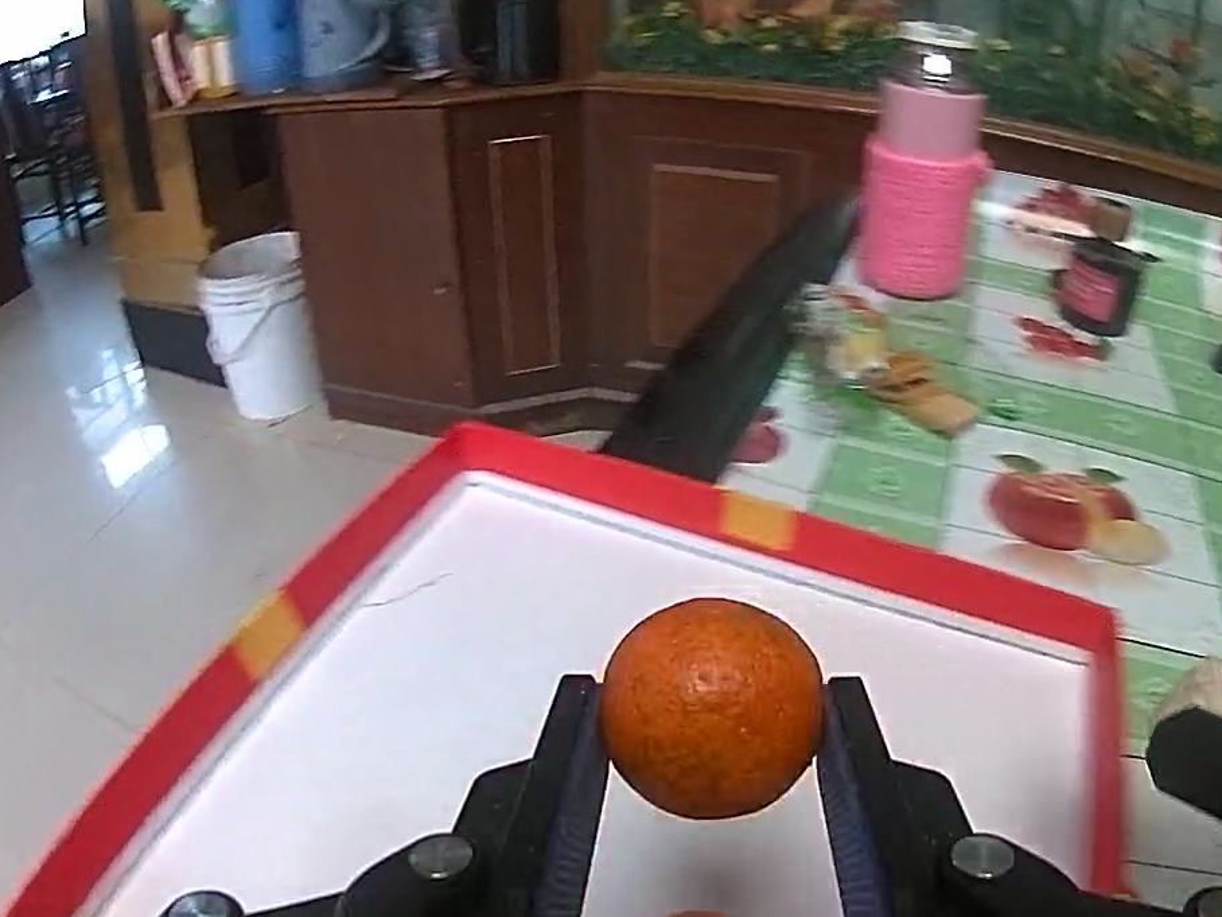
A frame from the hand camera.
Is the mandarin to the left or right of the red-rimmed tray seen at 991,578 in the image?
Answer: Left.
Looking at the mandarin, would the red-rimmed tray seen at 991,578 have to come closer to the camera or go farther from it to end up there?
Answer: Closer.
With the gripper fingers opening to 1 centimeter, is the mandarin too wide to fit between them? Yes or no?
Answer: Yes.
